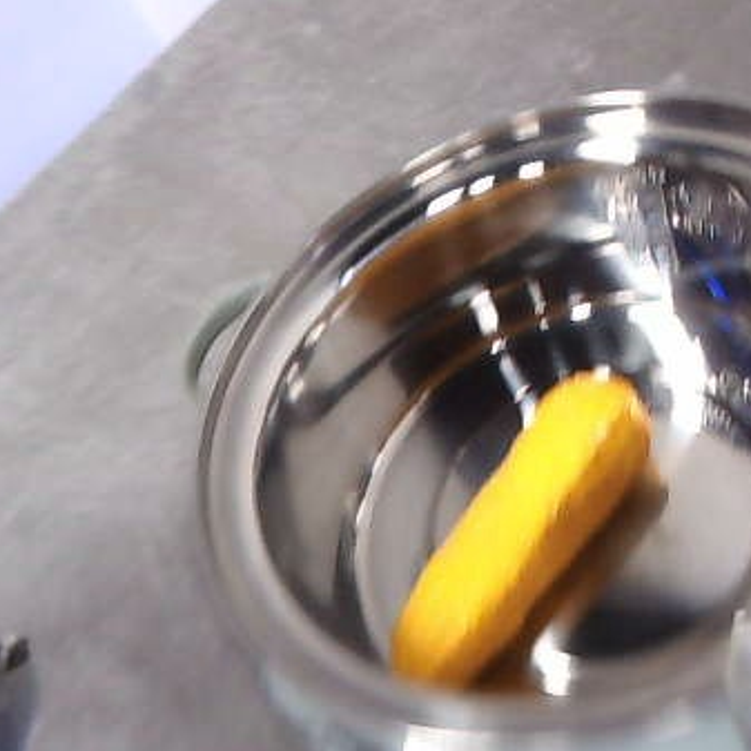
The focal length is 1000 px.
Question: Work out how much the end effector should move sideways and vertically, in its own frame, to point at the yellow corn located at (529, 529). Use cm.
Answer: It's 4.7 cm right and 6.8 cm down in the gripper's frame.

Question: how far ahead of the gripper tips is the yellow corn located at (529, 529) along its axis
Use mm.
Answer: 193 mm from the fingertips.

